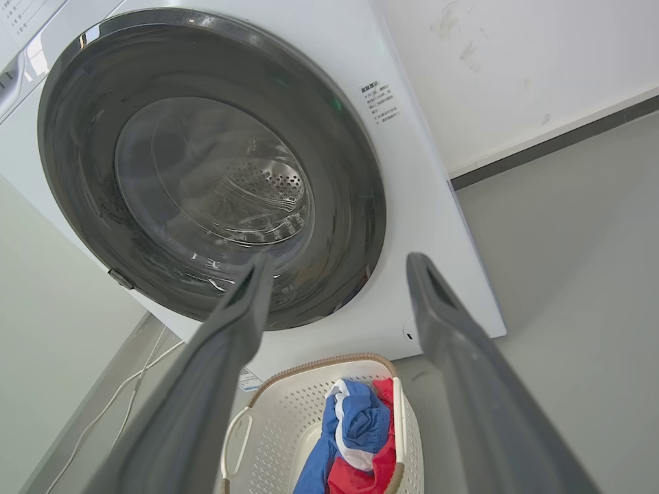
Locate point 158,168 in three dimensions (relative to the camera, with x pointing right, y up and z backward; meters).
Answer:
(-0.264, 0.121, -0.525)

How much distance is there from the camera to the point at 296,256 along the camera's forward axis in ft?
1.796

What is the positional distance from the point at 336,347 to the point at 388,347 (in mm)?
103

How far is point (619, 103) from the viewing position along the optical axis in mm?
863

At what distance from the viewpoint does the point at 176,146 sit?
489mm

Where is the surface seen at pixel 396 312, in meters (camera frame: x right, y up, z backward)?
(0.117, -0.115, -0.596)

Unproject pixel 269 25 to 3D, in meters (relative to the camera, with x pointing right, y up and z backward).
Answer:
(-0.064, 0.235, -0.355)

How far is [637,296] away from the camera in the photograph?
0.566 m

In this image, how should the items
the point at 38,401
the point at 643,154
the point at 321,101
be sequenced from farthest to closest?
1. the point at 38,401
2. the point at 643,154
3. the point at 321,101

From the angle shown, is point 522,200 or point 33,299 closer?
point 522,200

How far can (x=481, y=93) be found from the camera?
2.945 ft

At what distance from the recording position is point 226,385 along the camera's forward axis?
0.250 feet

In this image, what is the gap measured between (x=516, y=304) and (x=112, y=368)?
1.357m

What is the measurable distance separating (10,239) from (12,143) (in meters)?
0.832

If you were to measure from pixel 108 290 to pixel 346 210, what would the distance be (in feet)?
4.187

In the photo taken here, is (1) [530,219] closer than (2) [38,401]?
Yes

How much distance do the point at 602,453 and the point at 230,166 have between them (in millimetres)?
655

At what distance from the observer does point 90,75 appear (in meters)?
0.381

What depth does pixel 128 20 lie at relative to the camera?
1.093 feet

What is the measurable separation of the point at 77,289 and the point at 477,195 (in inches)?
55.35

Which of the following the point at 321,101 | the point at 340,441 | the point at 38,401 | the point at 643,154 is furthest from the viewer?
the point at 38,401

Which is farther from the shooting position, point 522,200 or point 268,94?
point 522,200

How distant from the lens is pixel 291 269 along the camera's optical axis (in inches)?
21.70
